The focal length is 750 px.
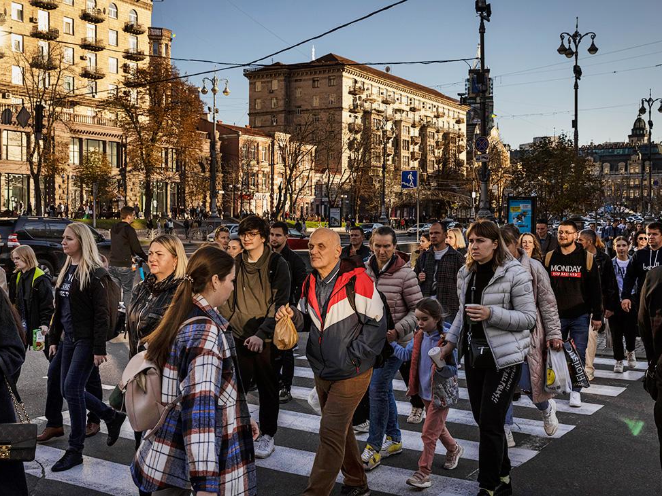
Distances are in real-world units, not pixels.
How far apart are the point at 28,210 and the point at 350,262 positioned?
52186mm

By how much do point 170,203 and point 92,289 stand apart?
7149 centimetres

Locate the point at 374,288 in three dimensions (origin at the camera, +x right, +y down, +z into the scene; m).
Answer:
(0.32, 0.30, 5.47)

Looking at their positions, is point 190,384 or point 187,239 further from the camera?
point 187,239

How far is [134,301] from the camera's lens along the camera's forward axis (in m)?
5.40

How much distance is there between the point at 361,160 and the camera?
68.5 m

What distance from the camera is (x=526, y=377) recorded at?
22.9 feet

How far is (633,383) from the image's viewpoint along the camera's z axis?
33.8 feet

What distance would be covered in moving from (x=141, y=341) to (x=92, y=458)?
3261 mm

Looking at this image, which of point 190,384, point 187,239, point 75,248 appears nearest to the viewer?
point 190,384

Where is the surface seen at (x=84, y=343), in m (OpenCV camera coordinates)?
(-2.16, 0.84, 6.50)

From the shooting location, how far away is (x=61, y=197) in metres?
62.0

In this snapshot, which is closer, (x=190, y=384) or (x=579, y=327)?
(x=190, y=384)

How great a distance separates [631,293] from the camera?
11518 mm

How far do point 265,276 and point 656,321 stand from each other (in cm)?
379

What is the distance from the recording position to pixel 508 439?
7.19 metres

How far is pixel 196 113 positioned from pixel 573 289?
50693mm

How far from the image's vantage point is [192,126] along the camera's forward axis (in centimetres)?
5594

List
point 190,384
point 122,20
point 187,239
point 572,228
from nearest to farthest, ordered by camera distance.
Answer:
point 190,384, point 572,228, point 187,239, point 122,20

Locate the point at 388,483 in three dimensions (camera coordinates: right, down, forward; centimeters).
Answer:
(48, 196, 621)

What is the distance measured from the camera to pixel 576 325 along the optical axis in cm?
947

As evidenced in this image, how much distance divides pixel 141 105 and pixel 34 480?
2097 inches

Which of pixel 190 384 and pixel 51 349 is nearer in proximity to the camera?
pixel 190 384
